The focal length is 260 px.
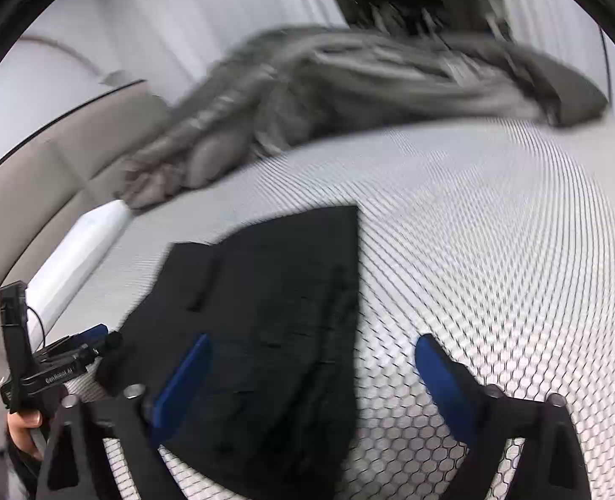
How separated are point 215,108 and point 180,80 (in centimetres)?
153.3

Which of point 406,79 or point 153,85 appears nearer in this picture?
point 406,79

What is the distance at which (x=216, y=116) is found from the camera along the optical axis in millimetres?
499

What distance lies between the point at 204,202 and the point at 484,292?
555mm

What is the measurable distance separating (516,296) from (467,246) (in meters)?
0.070

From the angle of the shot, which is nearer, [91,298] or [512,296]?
[512,296]

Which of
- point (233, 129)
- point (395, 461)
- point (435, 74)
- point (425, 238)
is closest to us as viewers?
point (395, 461)

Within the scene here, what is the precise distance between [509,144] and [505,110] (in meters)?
0.178

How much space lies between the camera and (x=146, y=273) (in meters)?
0.407

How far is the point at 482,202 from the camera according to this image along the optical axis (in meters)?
0.236

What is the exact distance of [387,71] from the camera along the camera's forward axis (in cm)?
39.7

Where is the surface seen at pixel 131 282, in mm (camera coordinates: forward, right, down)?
(408, -340, 58)

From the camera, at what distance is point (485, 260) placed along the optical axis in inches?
7.22

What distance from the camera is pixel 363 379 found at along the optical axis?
0.492ft

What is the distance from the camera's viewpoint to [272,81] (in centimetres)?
45.2

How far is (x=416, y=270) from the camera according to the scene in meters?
0.208

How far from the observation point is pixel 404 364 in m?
0.151

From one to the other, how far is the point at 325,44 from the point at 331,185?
309 millimetres

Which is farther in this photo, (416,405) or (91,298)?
(91,298)

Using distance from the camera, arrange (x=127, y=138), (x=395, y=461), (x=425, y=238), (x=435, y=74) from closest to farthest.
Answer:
(x=395, y=461) < (x=425, y=238) < (x=435, y=74) < (x=127, y=138)

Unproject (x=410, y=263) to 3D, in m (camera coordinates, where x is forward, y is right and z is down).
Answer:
(0.217, 0.092, 0.011)

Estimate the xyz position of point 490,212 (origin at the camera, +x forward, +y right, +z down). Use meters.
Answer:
(0.220, 0.194, -0.042)

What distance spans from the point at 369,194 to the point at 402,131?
25.7cm
